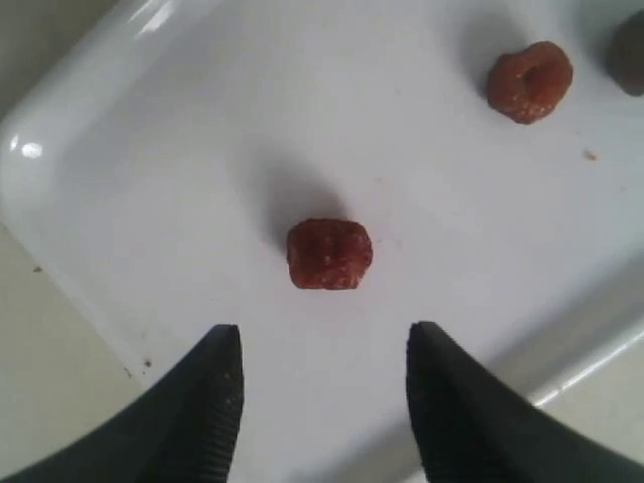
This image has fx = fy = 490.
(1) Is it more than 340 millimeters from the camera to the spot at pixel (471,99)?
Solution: Nope
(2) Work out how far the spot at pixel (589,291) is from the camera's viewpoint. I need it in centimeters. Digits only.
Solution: 17.5
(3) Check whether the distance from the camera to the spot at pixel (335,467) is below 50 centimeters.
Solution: Yep
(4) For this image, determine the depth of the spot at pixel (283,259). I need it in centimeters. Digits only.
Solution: 18.4
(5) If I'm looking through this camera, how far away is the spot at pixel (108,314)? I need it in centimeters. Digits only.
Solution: 19.2
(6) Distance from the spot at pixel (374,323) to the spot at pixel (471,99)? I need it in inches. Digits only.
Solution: 3.4
